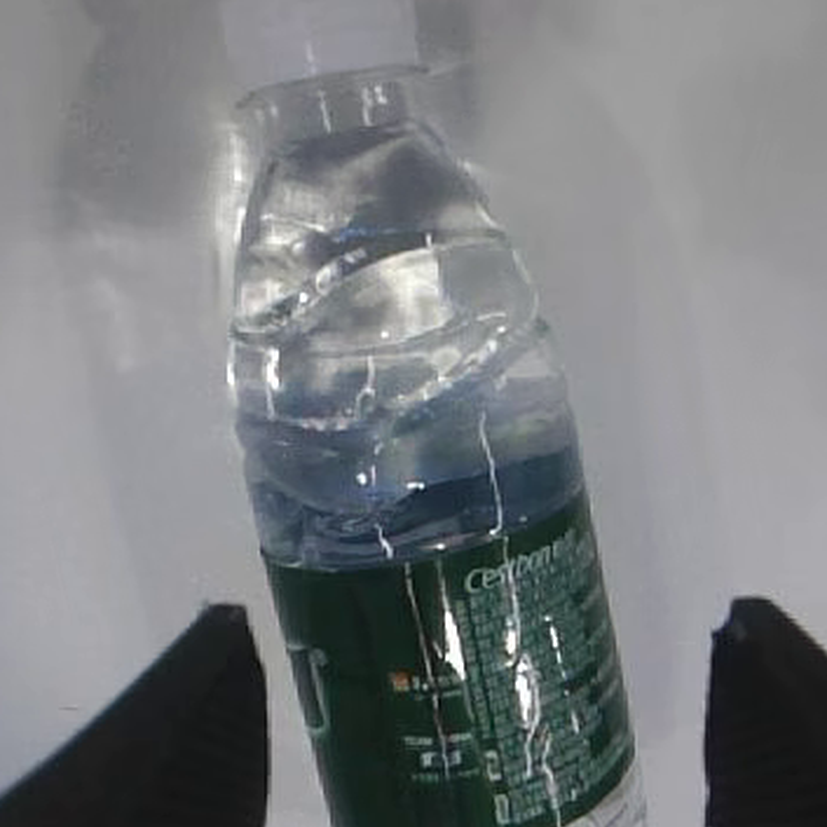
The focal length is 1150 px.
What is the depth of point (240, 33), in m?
0.22
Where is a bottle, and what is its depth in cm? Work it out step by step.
Pixel: (432, 603)
Endpoints: (253, 508), (578, 438)
Size in the image = √((578 - 253)² + (508 - 438)²) = 332 px
Actual size ≈ 5.8 cm
Distance from the camera = focal length × actual size / size in the image = 1150 × 5.8 / 332 = 20.1 cm
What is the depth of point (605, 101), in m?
0.24
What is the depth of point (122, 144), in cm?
21.8
